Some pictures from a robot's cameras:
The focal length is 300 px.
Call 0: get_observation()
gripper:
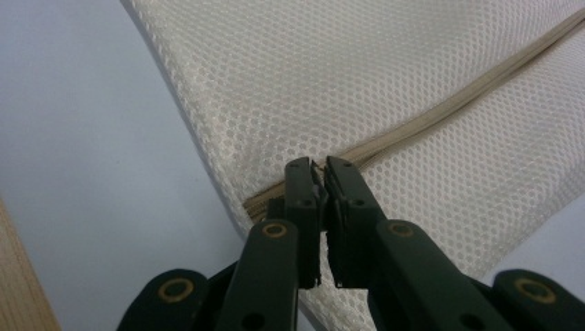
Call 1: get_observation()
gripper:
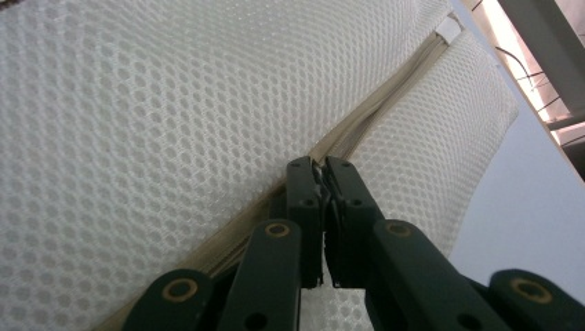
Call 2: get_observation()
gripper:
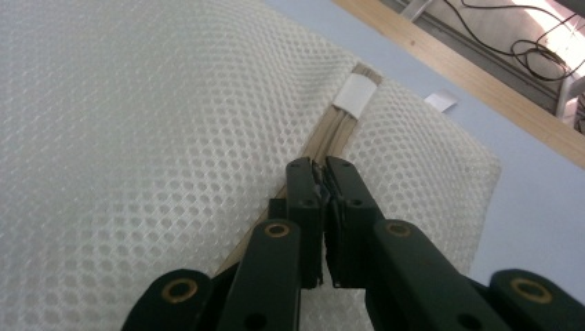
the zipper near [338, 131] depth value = 13 cm
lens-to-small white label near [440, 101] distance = 15 cm
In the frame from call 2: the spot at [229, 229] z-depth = 9 cm
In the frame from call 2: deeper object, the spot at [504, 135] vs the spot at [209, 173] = the spot at [504, 135]
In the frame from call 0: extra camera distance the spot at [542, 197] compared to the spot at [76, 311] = 5 cm
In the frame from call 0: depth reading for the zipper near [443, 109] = 15 cm
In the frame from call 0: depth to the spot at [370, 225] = 7 cm
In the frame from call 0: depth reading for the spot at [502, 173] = 14 cm
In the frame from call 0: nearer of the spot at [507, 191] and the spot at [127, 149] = the spot at [127, 149]
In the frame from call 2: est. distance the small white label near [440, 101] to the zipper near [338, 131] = 6 cm
